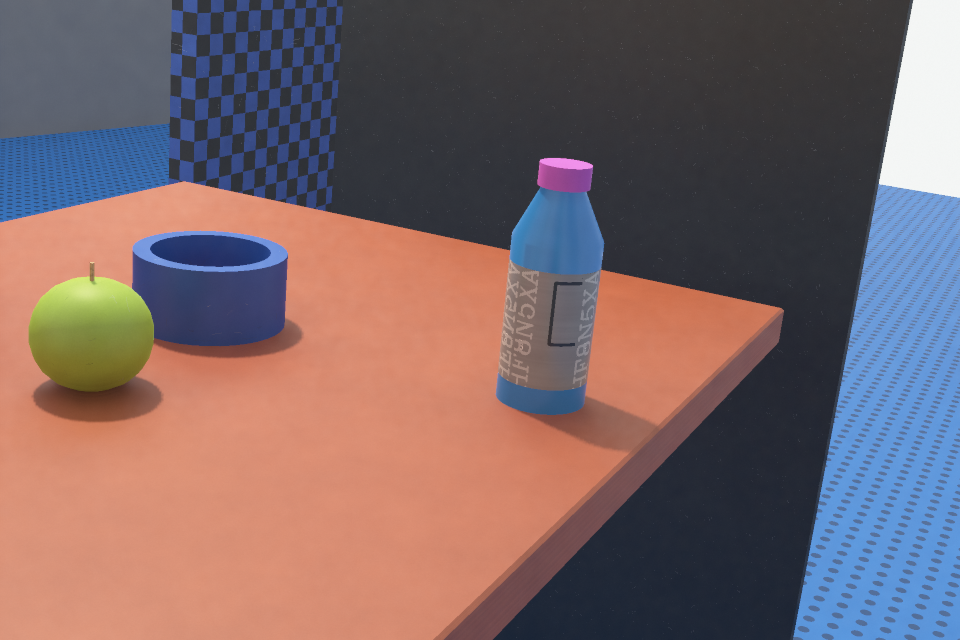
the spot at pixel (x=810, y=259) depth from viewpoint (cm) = 126.5
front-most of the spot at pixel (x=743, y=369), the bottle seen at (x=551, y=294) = bottle seen at (x=551, y=294)
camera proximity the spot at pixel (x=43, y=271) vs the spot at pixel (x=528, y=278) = spot at pixel (x=528, y=278)
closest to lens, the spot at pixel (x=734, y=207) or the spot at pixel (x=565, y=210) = spot at pixel (x=565, y=210)
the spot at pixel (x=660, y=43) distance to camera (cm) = 128.1
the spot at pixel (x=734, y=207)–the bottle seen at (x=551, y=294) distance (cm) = 61.3
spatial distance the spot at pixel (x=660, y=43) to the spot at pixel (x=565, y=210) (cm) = 61.8
